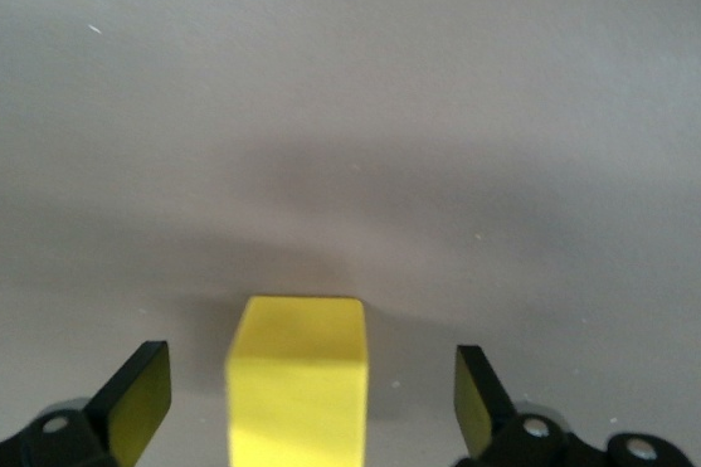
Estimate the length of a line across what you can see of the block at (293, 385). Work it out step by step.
Actual span ~ 4.9 cm
Opposite edges: (227, 385), (366, 385)
Span in pixels = 366 - 227 = 139 px
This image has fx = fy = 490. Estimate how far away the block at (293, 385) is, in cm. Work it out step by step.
Distance from the camera = focal length * actual span / span in pixels = 490 * 4.9 / 139 = 17.3 cm
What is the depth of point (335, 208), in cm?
20.7
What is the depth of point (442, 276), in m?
0.216
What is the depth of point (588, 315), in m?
0.222
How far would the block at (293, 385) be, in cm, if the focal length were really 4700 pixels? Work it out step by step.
Distance from the camera = focal length * actual span / span in pixels = 4700 * 4.9 / 139 = 165.7 cm
